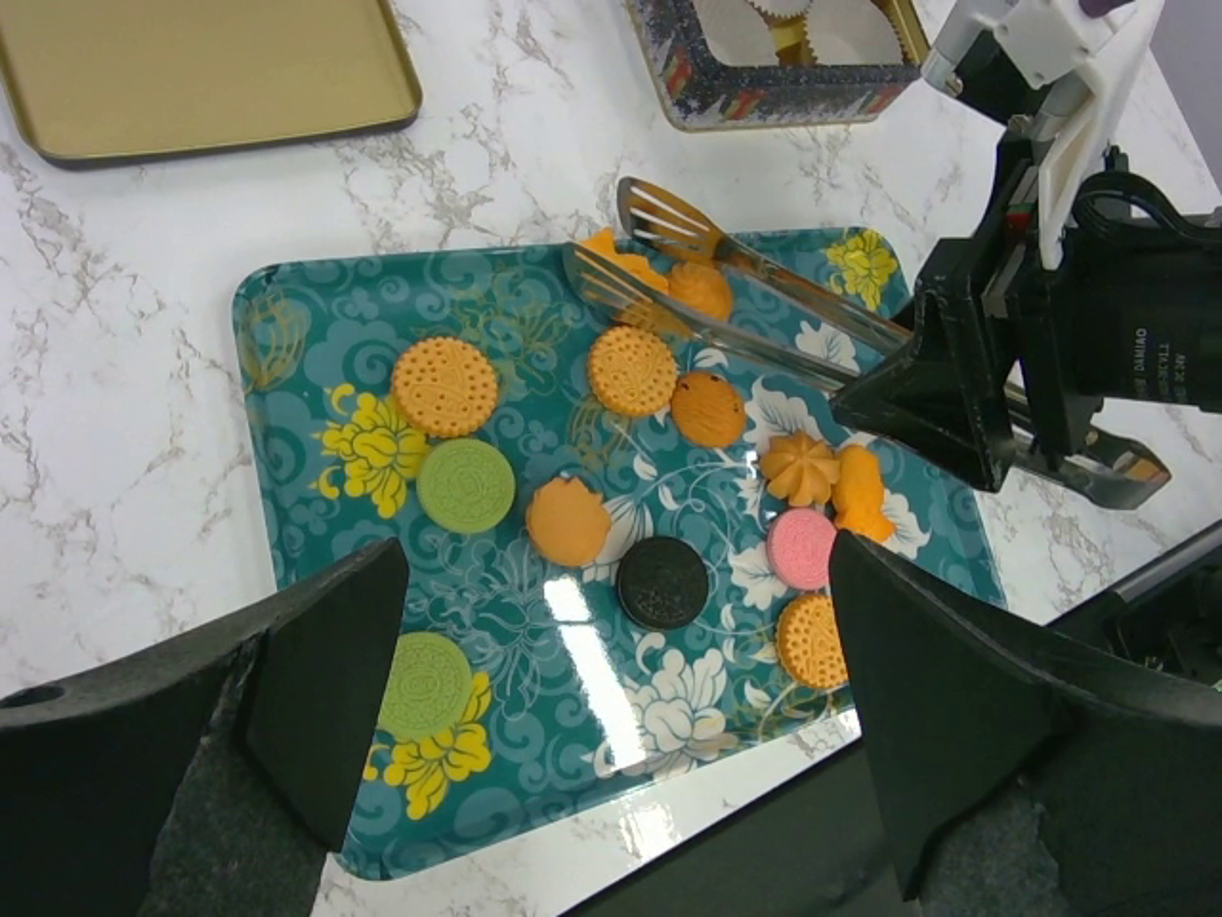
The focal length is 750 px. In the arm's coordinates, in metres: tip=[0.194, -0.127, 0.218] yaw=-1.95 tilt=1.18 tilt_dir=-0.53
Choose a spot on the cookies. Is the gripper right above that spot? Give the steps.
Cookies: pixel (443, 383)
Going straight down, the gripper lands at: (465, 621)
Offset right in the image ≈ -0.018 m
Offset up in the image ≈ 0.106 m
Image right, in the arm's axes = (cos(yaw), sin(yaw)) = (cos(-1.95), sin(-1.95)) = (-0.370, -0.929)
Image up, in the arm's axes = (-sin(yaw), cos(yaw)) = (0.929, -0.370)
Move = offset right × image right + offset up × image up = -0.018 × (-0.370, -0.929) + 0.106 × (0.929, -0.370) = (0.105, -0.022) m
Goal = tip + move = (0.194, -0.127) + (0.105, -0.022) = (0.299, -0.149) m
Length of the move = √(0.105² + (-0.022)²) = 0.107 m
Lined up (within 0.02 m)? 0.107 ≥ 0.02, so no
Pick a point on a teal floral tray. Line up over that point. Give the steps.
Teal floral tray: pixel (289, 344)
Going straight down, the gripper lands at: (465, 621)
Offset right in the image ≈ -0.086 m
Offset up in the image ≈ 0.120 m
Image right, in the arm's axes = (cos(yaw), sin(yaw)) = (cos(-1.95), sin(-1.95)) = (-0.370, -0.929)
Image up, in the arm's axes = (-sin(yaw), cos(yaw)) = (0.929, -0.370)
Move = offset right × image right + offset up × image up = -0.086 × (-0.370, -0.929) + 0.120 × (0.929, -0.370) = (0.143, 0.035) m
Goal = tip + move = (0.194, -0.127) + (0.143, 0.035) = (0.337, -0.092) m
Length of the move = √(0.143² + 0.035²) = 0.147 m
Lined up before the move (within 0.02 m)? 0.147 ≥ 0.02, so no
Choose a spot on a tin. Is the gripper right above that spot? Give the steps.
Tin: pixel (764, 90)
Going straight down, the gripper lands at: (465, 621)
Offset right in the image ≈ 0.150 m
Offset up in the image ≈ 0.300 m
Image right, in the arm's axes = (cos(yaw), sin(yaw)) = (cos(-1.95), sin(-1.95)) = (-0.370, -0.929)
Image up, in the arm's axes = (-sin(yaw), cos(yaw)) = (0.929, -0.370)
Move = offset right × image right + offset up × image up = 0.150 × (-0.370, -0.929) + 0.300 × (0.929, -0.370) = (0.223, -0.250) m
Goal = tip + move = (0.194, -0.127) + (0.223, -0.250) = (0.417, -0.377) m
Length of the move = √(0.223² + (-0.250)²) = 0.335 m
Lined up (within 0.02 m)? 0.335 ≥ 0.02, so no
